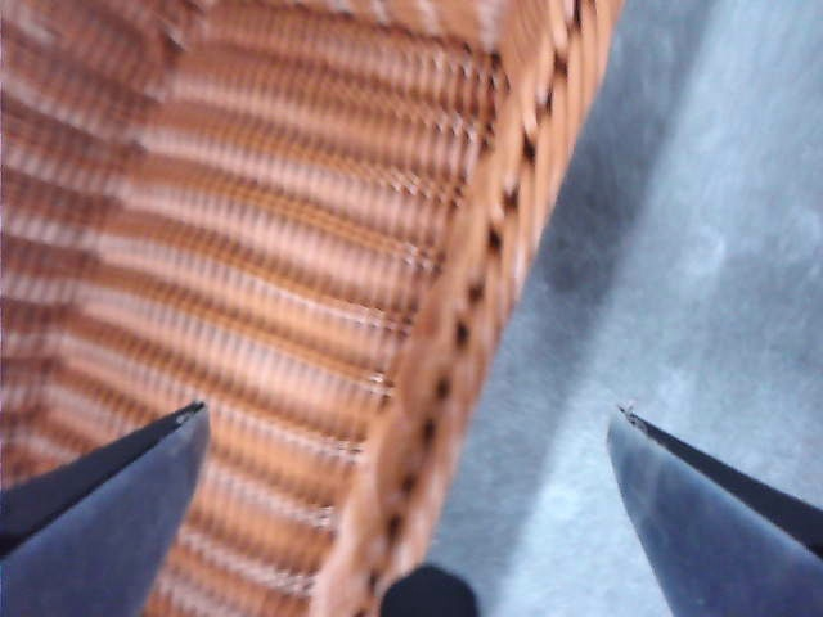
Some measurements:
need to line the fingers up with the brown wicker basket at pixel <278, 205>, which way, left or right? left
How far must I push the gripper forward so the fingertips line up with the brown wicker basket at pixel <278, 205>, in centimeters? 9.1 cm
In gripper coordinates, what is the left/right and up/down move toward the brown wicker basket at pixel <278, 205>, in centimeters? left by 5.1 cm; up by 3.2 cm
